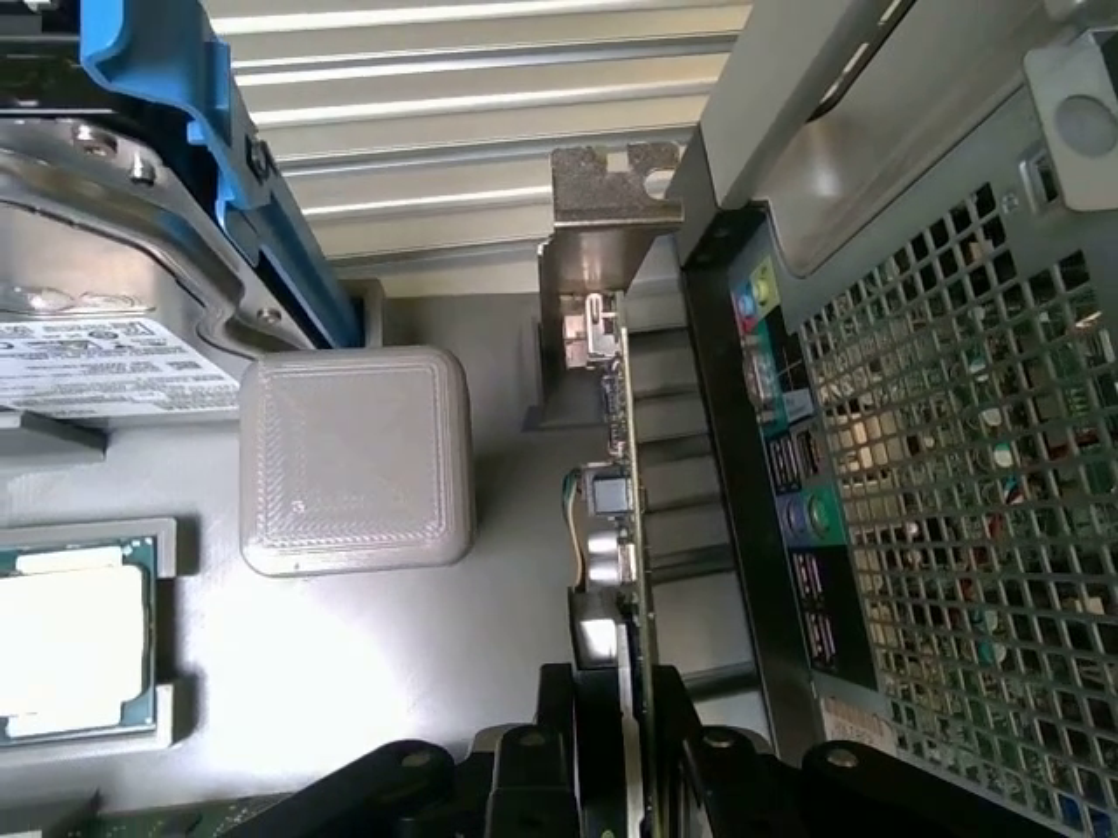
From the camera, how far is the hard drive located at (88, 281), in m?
0.111 metres
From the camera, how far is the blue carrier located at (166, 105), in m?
0.085 metres
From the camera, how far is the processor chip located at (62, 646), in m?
0.191 metres
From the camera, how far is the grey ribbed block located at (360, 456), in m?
0.085 metres
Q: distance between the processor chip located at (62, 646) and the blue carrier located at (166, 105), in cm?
17.3 centimetres
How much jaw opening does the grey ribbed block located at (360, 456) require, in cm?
2.9 centimetres
